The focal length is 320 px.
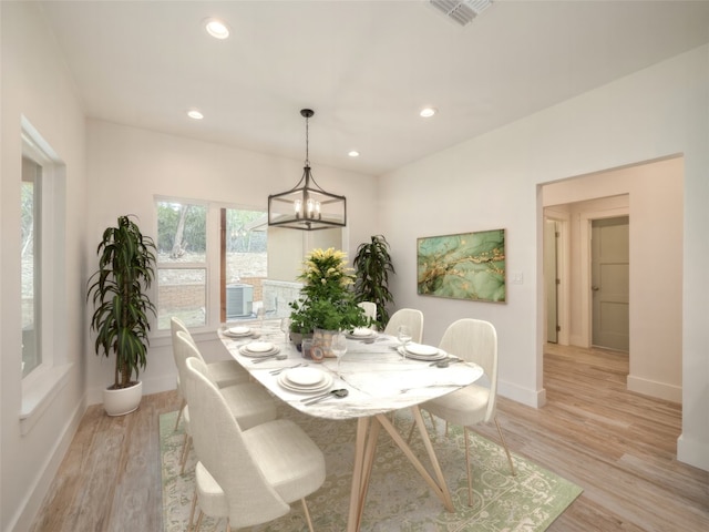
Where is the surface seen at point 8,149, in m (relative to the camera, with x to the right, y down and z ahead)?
(-1.60, -0.54, 1.50)

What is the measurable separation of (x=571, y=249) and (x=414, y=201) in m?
2.93

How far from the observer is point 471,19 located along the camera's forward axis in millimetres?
1877

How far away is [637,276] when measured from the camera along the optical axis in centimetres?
348

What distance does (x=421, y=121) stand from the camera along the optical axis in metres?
3.19

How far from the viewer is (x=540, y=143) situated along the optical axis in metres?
3.00

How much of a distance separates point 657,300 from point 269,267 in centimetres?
446

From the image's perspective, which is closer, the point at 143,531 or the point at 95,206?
the point at 143,531

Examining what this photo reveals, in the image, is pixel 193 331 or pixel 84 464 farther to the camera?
pixel 193 331

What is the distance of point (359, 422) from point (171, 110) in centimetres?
311

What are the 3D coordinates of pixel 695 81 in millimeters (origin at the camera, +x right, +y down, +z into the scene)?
(2258, -1222, 2152)

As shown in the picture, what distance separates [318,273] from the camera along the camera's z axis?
2189 mm

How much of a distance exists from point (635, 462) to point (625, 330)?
347cm

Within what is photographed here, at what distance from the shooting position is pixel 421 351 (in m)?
2.02

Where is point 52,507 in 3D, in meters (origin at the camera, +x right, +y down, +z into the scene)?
(-1.65, 1.32, 1.78)

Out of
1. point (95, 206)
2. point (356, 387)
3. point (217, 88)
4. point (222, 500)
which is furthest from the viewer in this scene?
point (95, 206)

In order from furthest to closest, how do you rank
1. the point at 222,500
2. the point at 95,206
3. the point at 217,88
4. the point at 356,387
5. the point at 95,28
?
the point at 95,206, the point at 217,88, the point at 95,28, the point at 356,387, the point at 222,500

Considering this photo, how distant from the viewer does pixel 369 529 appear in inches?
63.8

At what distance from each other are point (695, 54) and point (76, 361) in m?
5.14

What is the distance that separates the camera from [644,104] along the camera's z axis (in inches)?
93.3

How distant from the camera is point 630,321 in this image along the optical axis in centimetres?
354

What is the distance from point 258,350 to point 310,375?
637mm

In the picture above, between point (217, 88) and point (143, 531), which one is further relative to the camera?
point (217, 88)
